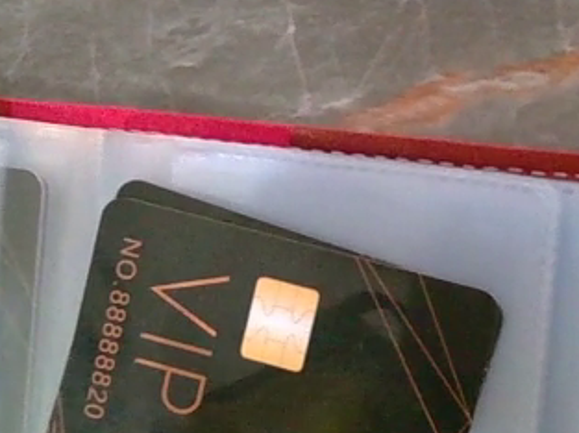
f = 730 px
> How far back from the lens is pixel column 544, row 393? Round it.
0.09m
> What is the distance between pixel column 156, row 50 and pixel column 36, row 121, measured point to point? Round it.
0.02m
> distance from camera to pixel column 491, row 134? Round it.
0.10m
